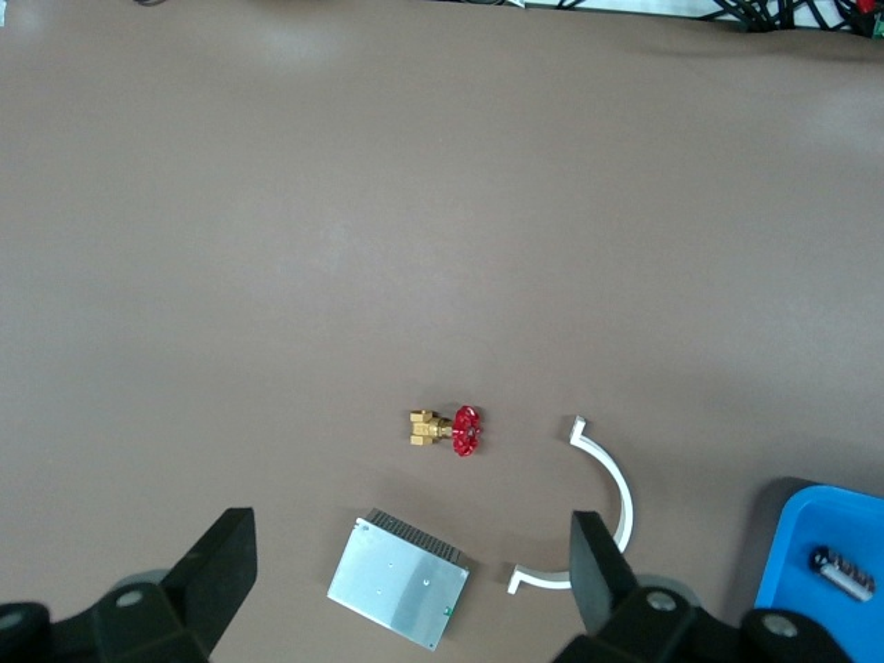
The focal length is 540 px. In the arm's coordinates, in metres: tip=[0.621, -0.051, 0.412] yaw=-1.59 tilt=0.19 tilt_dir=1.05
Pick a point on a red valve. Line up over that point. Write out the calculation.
Red valve: at (467, 424)
Spot straight below the gripper: (501, 394)
Offset right in the image ≈ -0.032 m
Offset up in the image ≈ -0.027 m
Image right, in the arm's axes = (cos(yaw), sin(yaw)) = (cos(-1.59), sin(-1.59)) = (-0.019, -1.000)
Image up, in the arm's axes = (-sin(yaw), cos(yaw)) = (1.000, -0.019)
Move = offset right * image right + offset up * image up = -0.032 * (-0.019, -1.000) + (-0.027) * (1.000, -0.019) = (-0.026, 0.033) m
Goal = tip + move = (0.621, -0.051) + (-0.026, 0.033) = (0.595, -0.018) m
Distance to move = sqrt((-0.026)^2 + 0.033^2) = 0.042 m
Already lined up (within 0.02 m)? 0.042 >= 0.02, so no
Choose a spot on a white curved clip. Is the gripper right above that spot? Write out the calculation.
White curved clip: at (542, 579)
Spot straight below the gripper: (501, 394)
Offset right in the image ≈ 0.040 m
Offset up in the image ≈ -0.191 m
Image right, in the arm's axes = (cos(yaw), sin(yaw)) = (cos(-1.59), sin(-1.59)) = (-0.019, -1.000)
Image up, in the arm's axes = (-sin(yaw), cos(yaw)) = (1.000, -0.019)
Move = offset right * image right + offset up * image up = 0.040 * (-0.019, -1.000) + (-0.191) * (1.000, -0.019) = (-0.192, -0.036) m
Goal = tip + move = (0.621, -0.051) + (-0.192, -0.036) = (0.429, -0.087) m
Distance to move = sqrt((-0.192)^2 + (-0.036)^2) = 0.195 m
Lined up (within 0.02 m)? 0.195 >= 0.02, so no
